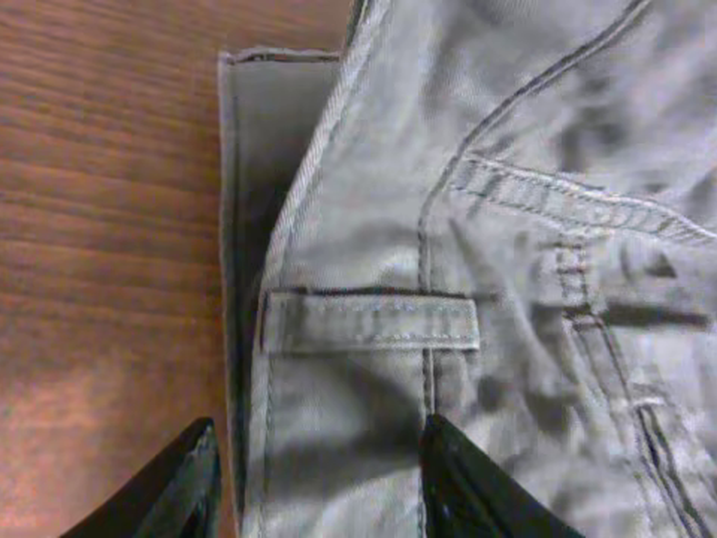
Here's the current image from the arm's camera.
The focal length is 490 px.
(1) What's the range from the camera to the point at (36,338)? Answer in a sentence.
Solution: Seen from the camera, the point at (36,338) lies at a depth of 0.105 m.
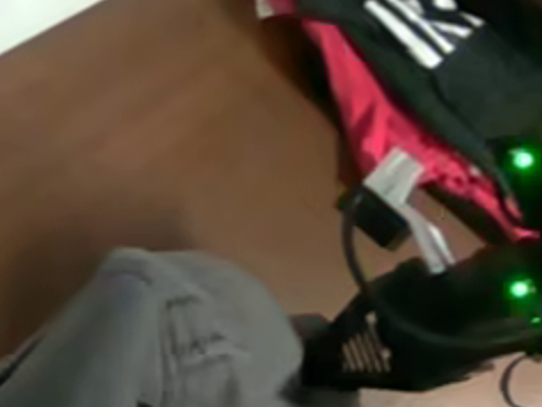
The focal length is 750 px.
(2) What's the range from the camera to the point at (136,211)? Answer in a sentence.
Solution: Seen from the camera, the point at (136,211) lies at a depth of 0.566 m.
